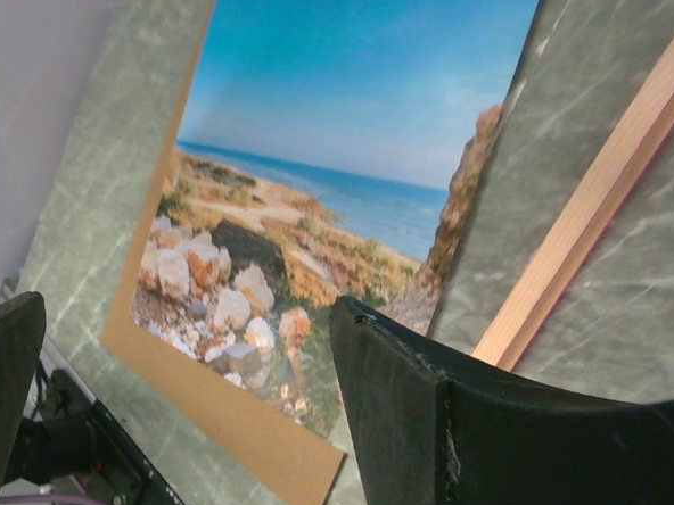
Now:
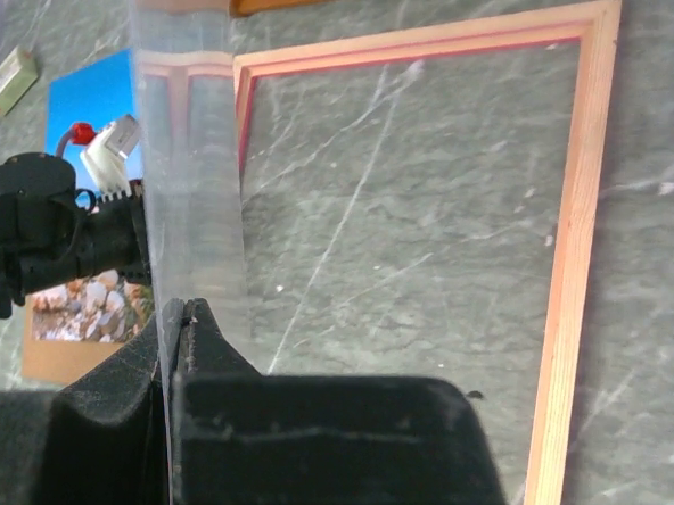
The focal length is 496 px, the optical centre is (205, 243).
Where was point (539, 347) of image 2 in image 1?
out of view
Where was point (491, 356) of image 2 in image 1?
out of view
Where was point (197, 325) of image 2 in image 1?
on the gripper
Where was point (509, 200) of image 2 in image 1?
out of view
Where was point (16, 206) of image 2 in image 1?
moved
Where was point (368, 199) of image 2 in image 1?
out of view
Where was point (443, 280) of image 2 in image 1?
out of view
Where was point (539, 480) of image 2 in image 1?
out of view
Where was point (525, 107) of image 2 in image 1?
out of view
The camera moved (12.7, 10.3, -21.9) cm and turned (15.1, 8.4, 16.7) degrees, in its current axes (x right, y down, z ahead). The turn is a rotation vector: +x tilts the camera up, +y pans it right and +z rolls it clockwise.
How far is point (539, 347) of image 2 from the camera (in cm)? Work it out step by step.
In image 1: out of view, so can't triangulate
Depth: about 36.1 cm
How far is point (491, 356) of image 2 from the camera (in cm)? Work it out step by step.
In image 1: out of view, so can't triangulate
Depth: about 37.8 cm
